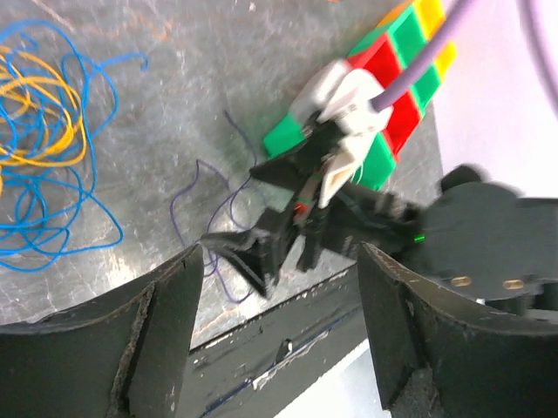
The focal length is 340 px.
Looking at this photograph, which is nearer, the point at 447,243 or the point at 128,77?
the point at 447,243

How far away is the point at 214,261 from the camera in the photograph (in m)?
0.346

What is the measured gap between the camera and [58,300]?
0.251m

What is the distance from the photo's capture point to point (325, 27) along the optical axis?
19.69 inches

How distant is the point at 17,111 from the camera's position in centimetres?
24.1

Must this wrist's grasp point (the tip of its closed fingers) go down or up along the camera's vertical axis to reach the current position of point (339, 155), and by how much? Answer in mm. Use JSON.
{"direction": "up", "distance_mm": 50}

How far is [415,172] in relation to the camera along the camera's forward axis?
67.2 centimetres

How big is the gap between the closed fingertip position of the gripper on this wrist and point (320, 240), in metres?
0.096

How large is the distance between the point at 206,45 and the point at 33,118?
182mm

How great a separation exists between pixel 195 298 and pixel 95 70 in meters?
0.240

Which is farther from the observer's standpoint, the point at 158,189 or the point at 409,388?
the point at 158,189

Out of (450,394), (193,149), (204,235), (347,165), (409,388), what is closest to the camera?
(450,394)

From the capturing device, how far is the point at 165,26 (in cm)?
32.4

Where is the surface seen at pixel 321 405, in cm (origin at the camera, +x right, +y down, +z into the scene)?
(4.7, 25.2, 43.6)

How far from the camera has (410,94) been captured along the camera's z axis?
50.2cm

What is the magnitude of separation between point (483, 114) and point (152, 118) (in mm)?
701

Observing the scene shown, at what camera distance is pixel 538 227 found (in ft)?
0.490

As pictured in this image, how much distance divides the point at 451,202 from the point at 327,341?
0.340m

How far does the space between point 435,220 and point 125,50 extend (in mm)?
290

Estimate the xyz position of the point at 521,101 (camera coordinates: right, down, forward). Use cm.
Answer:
(47.6, -21.8, 67.8)

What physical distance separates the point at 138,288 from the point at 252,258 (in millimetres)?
166

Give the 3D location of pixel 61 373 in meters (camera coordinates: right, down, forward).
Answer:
(-0.036, 0.026, 0.055)

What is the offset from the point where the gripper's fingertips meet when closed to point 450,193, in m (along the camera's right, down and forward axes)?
(0.081, -0.027, 0.012)

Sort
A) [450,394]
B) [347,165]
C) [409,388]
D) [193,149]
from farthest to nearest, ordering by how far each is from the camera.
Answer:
[193,149]
[347,165]
[409,388]
[450,394]

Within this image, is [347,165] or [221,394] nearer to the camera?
[347,165]

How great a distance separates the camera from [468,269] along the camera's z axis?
15.5cm

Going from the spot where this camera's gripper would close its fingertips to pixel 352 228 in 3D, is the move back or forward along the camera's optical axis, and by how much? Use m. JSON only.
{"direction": "forward", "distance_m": 0.087}
